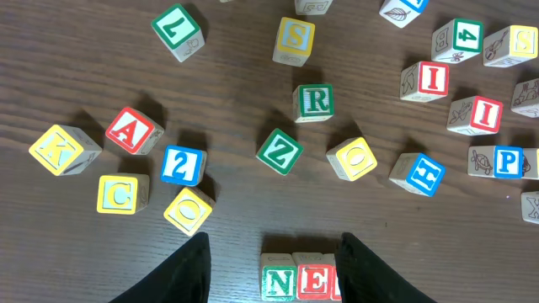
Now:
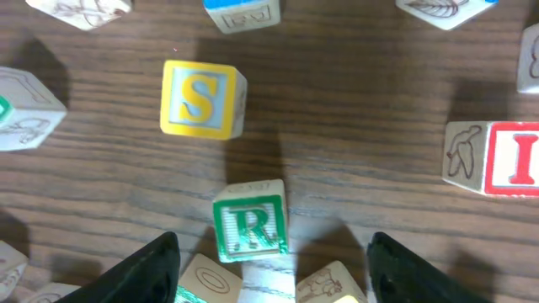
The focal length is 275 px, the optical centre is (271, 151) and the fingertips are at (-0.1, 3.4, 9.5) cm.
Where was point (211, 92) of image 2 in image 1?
[302, 33]
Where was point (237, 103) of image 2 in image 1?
[312, 42]
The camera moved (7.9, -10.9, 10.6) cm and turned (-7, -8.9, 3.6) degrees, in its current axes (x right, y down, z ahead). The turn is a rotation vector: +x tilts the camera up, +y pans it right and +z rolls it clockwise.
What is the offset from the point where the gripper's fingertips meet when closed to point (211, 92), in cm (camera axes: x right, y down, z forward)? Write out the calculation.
In image 1: (302, 33)
Lens distortion: small
Without the rotation = (302, 33) rotated by (7, 8.9, -3.6) degrees = (341, -17)
Disparity in x = 341 - 211 = 130 px
Pixels from centre = 341 - 271 = 70 px
Depth = (focal length * move right - pixels from centre * move ahead) / disparity = (275 * 7.9 - 70 * 10.6) / 130 = (2172.5 - 742) / 130 = 1430.5 / 130 = 11.0 cm
Right of the camera = (x - centre x) * depth / focal length = (211 - 271) * 11.0 / 275 = -2.4 cm
Down from the camera = (y - centre y) * depth / focal length = (92 - 151) * 11.0 / 275 = -2.4 cm
Offset = (right, down, depth) - fingertips = (-2.4, -2.4, 11.0) - (-0.1, 3.4, 9.5) = (-2.3, -5.8, 1.5) cm
If I closed now, would that point be between the fingertips? no
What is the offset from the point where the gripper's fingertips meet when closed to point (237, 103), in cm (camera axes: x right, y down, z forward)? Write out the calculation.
In image 1: (312, 42)
Lens distortion: small
Without the rotation = (312, 42) rotated by (7, 8.9, -3.6) degrees = (352, -8)
Disparity in x = 352 - 237 = 115 px
Pixels from centre = 352 - 271 = 81 px
Depth = (focal length * move right - pixels from centre * move ahead) / disparity = (275 * 7.9 - 81 * 10.6) / 115 = (2172.5 - 858.6) / 115 = 1313.9 / 115 = 11.4 cm
Right of the camera = (x - centre x) * depth / focal length = (237 - 271) * 11.4 / 275 = -1.4 cm
Down from the camera = (y - centre y) * depth / focal length = (103 - 151) * 11.4 / 275 = -2.0 cm
Offset = (right, down, depth) - fingertips = (-1.4, -2.0, 11.4) - (-0.1, 3.4, 9.5) = (-1.3, -5.4, 1.9) cm
If I closed now, would that point be between the fingertips? no
